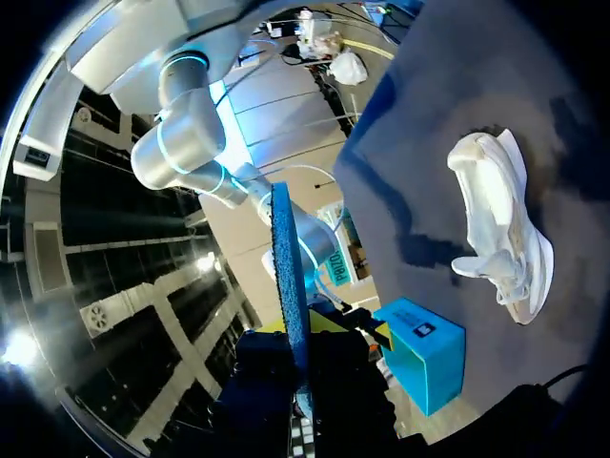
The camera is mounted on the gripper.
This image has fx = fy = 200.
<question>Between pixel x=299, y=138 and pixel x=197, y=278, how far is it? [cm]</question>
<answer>Around 524.6 cm.</answer>
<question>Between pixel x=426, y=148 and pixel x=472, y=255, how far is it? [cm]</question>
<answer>Around 23.7 cm.</answer>
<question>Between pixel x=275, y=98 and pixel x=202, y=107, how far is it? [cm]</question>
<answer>Around 227.1 cm.</answer>
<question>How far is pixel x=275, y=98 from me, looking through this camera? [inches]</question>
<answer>Around 80.1 in.</answer>
